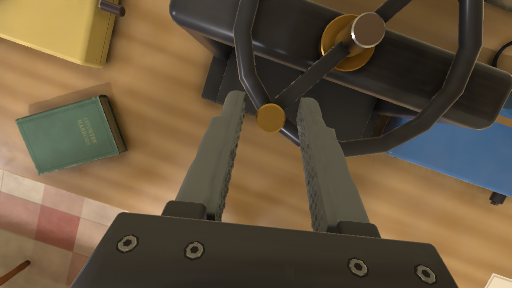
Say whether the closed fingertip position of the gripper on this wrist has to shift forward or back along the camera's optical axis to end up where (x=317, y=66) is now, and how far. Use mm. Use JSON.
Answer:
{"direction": "forward", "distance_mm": 22}

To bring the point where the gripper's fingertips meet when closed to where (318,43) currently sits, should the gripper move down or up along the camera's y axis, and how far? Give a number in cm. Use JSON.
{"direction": "up", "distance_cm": 6.0}

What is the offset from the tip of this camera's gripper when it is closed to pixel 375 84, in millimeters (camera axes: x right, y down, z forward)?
(94, -27, 52)

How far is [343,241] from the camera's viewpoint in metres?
0.062

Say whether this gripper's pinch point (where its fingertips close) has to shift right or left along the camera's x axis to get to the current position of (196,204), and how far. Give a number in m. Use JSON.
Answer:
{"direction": "left", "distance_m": 0.029}

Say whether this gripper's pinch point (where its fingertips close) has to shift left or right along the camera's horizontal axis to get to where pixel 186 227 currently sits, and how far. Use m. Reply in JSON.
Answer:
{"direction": "left", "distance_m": 0.027}

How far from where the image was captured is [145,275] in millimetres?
51

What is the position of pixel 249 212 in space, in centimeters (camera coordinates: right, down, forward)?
(-1.3, 14.2, 52.1)

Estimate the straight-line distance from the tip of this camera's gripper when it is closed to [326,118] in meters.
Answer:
0.263

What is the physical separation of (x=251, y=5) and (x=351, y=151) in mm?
132

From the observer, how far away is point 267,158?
1.636 feet

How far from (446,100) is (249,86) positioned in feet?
0.484

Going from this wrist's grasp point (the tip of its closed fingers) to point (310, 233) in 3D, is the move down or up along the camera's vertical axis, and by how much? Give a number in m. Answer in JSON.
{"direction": "down", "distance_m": 0.048}

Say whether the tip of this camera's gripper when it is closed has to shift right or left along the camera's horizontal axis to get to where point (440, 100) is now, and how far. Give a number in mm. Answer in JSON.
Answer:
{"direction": "right", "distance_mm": 129}

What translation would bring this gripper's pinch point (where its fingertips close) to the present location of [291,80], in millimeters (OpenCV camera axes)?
(46, -76, 232)

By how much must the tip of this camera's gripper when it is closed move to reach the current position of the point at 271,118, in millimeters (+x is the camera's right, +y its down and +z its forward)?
(-1, 10, -16)

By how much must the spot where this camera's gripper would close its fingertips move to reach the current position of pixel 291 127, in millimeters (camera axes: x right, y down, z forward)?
(17, 12, 29)

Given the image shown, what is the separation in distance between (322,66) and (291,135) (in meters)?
0.057

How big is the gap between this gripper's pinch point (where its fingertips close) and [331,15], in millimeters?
106

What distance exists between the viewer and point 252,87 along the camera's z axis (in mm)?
190
